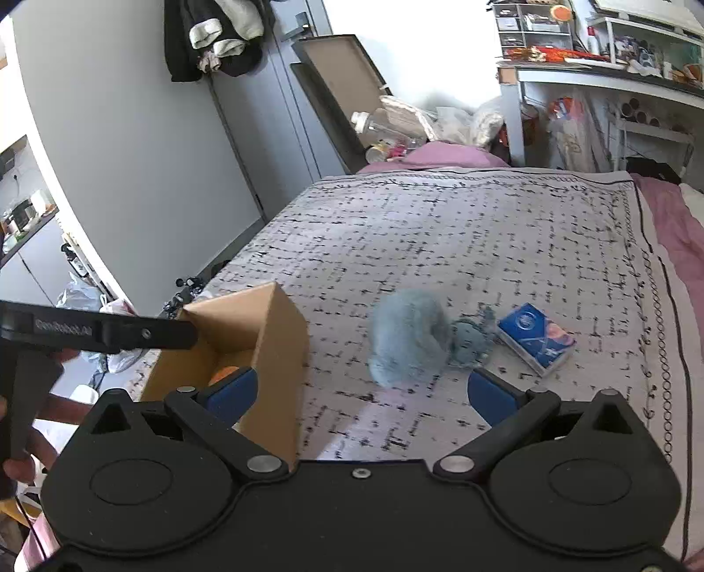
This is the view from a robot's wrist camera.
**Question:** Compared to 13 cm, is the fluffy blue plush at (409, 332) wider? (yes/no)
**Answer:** no

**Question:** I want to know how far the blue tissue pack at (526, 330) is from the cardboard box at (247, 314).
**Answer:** 31.9 cm

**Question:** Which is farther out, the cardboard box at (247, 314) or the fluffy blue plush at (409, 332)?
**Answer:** the cardboard box

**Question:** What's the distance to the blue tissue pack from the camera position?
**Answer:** 29.1 cm

